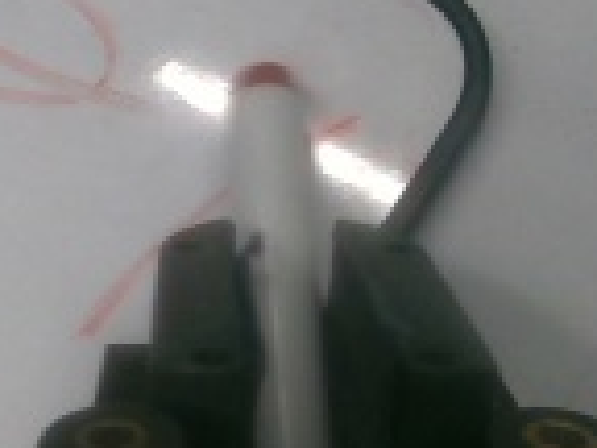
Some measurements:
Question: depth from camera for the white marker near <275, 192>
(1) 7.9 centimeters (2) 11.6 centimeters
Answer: (2) 11.6 centimeters

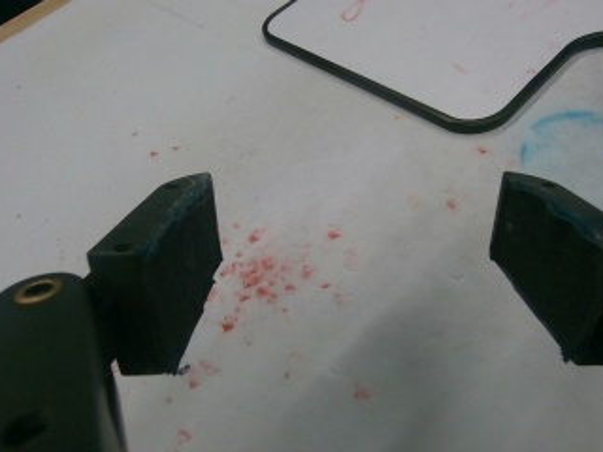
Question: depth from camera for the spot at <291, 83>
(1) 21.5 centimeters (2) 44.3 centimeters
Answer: (1) 21.5 centimeters

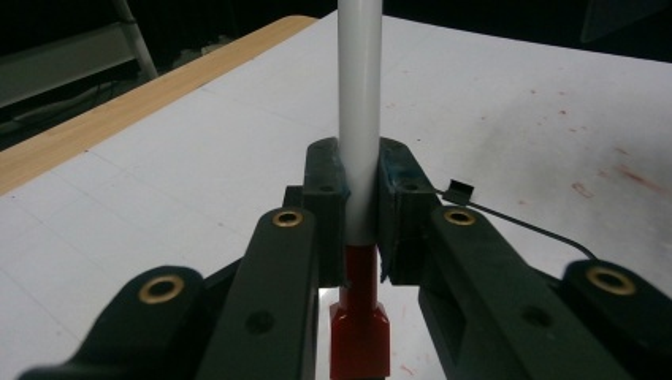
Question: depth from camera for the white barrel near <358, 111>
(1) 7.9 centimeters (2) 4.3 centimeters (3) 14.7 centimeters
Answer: (1) 7.9 centimeters

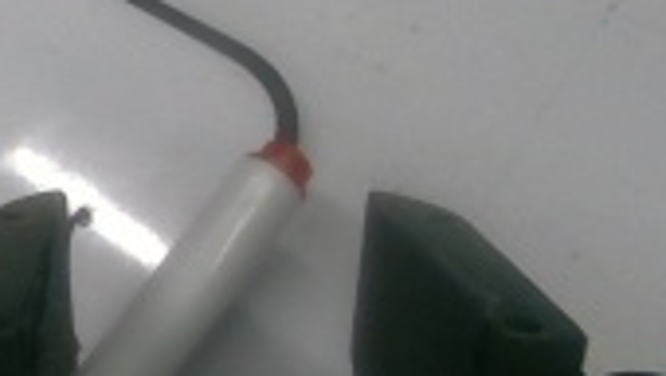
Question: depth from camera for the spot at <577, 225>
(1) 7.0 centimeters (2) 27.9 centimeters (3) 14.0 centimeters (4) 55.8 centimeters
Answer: (3) 14.0 centimeters

